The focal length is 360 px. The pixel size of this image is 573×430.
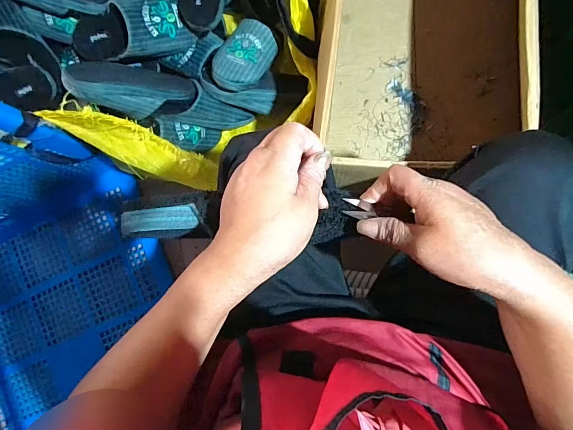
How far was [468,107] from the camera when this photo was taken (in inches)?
32.25

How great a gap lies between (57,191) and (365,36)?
83.4 centimetres

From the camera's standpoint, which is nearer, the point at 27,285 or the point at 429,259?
the point at 429,259

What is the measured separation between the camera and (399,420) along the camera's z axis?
0.838 ft

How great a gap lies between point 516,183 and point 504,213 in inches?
1.30

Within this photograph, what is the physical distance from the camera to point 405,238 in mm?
291

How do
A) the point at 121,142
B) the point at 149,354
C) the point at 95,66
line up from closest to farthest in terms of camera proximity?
the point at 149,354
the point at 121,142
the point at 95,66

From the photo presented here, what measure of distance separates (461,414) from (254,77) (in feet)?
2.15

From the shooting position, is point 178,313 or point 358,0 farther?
point 358,0

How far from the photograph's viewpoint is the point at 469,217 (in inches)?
10.45

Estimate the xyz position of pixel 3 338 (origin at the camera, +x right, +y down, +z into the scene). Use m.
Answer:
(-0.715, 0.311, 0.867)

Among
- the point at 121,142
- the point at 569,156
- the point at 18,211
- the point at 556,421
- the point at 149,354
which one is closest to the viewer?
the point at 149,354

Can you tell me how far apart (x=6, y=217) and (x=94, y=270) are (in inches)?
10.00

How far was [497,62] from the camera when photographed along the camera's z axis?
810 millimetres

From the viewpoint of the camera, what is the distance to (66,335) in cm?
86.9

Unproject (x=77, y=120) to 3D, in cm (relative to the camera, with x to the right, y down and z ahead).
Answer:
(-38.1, -17.2, 63.3)

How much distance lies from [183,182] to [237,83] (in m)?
0.24

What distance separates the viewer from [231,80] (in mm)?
717

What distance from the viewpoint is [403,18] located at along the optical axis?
33.38 inches

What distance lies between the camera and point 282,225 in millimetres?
249

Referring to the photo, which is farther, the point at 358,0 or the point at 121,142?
the point at 358,0

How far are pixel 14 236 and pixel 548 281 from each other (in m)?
1.07

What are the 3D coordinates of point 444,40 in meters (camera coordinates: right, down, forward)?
(0.358, -0.396, 0.830)
